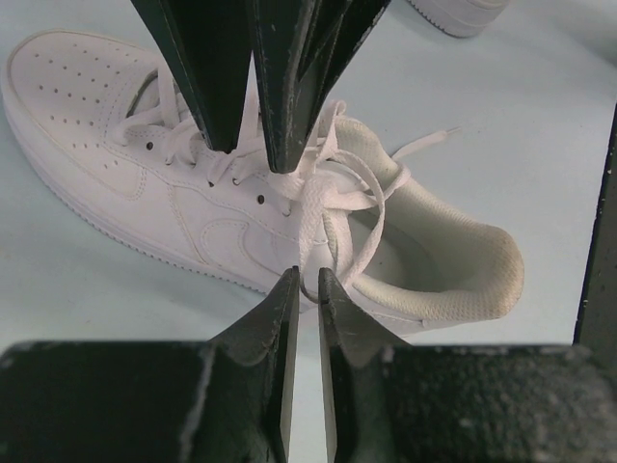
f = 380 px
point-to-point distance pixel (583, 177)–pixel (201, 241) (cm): 35.0
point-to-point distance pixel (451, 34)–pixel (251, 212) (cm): 28.6
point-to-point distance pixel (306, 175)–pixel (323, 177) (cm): 0.9
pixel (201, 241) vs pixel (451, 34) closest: pixel (201, 241)
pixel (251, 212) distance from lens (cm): 16.0
